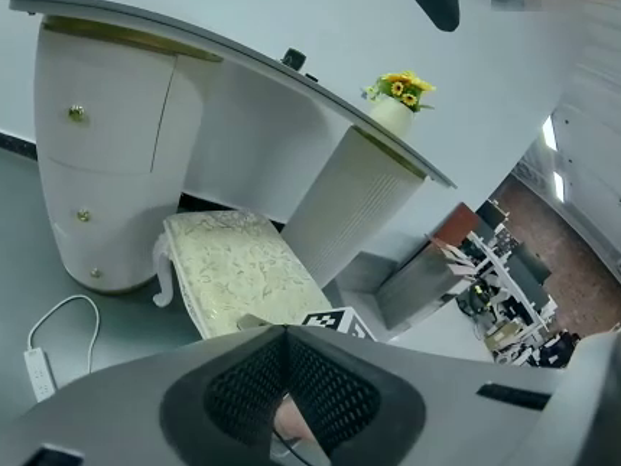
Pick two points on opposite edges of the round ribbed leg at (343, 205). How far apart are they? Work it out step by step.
Real span ≈ 24.2 cm
Opposite edges: (316, 181), (374, 233)
Apparent span = √((374 - 316)² + (233 - 181)²) = 78 px
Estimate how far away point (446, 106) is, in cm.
86.0
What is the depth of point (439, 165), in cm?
108.6
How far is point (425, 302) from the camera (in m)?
1.30
